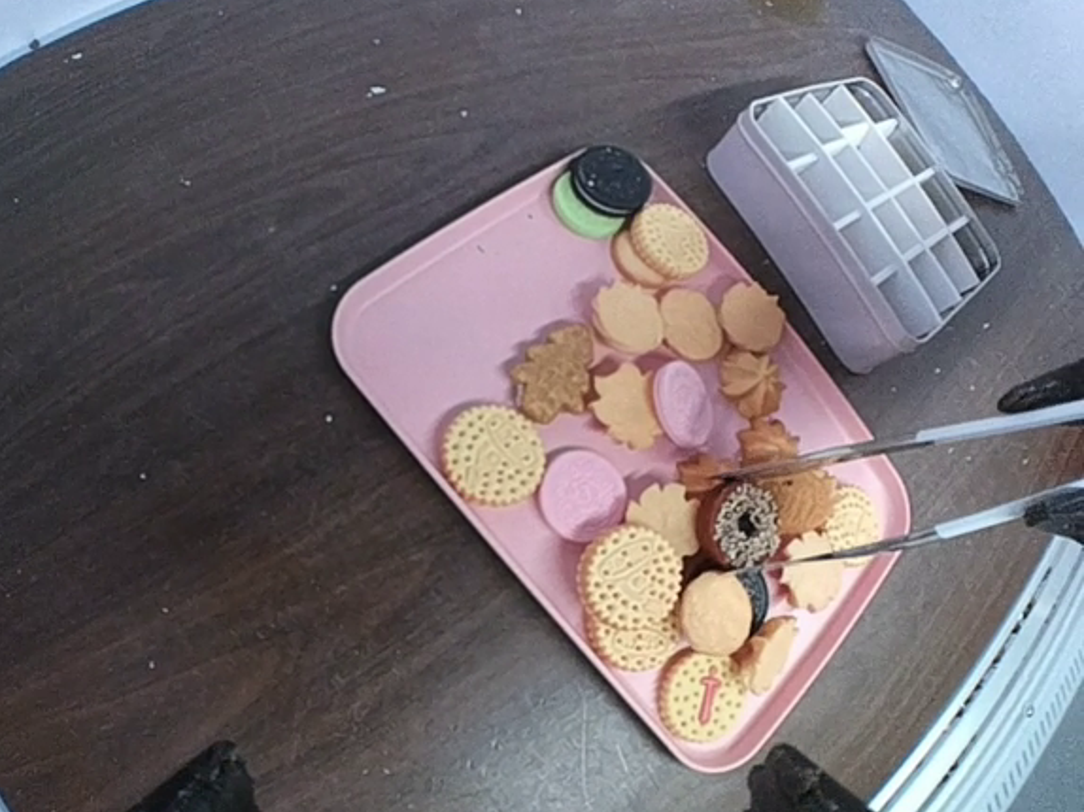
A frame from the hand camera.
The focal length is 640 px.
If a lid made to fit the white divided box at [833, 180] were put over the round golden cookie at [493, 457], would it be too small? No.
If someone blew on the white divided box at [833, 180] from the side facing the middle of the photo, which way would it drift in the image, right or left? Right.
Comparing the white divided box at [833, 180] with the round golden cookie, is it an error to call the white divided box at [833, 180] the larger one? No.
